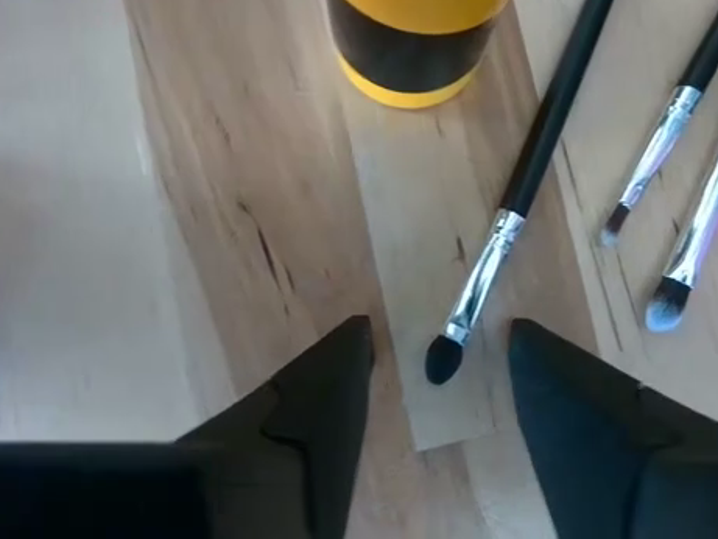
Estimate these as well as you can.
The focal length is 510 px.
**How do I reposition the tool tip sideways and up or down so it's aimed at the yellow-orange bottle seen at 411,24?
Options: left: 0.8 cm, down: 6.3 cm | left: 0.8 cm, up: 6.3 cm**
left: 0.8 cm, up: 6.3 cm

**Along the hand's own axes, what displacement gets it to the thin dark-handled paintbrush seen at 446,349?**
right: 0.1 cm, up: 0.2 cm, back: 0.3 cm

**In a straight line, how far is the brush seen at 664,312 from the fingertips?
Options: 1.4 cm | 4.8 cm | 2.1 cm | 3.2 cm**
4.8 cm

